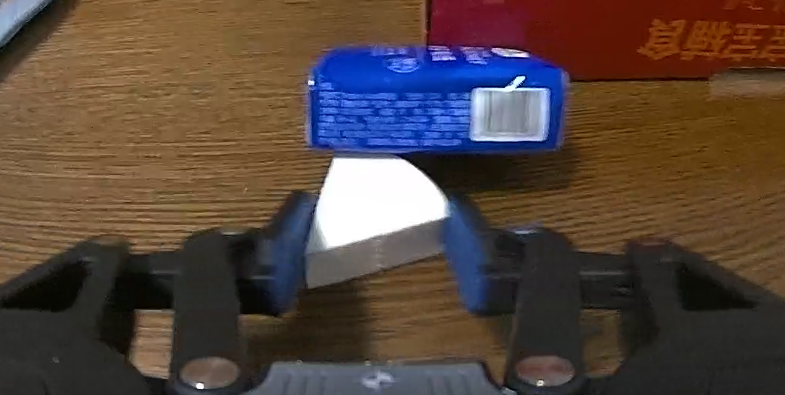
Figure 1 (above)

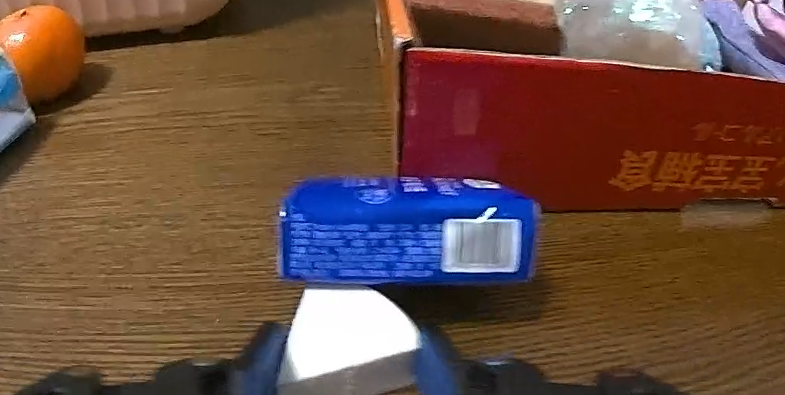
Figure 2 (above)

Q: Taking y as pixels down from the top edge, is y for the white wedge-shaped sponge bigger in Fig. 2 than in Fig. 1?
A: yes
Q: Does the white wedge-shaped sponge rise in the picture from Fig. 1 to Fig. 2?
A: no
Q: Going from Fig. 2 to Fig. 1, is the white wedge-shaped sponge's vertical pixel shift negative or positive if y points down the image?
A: negative
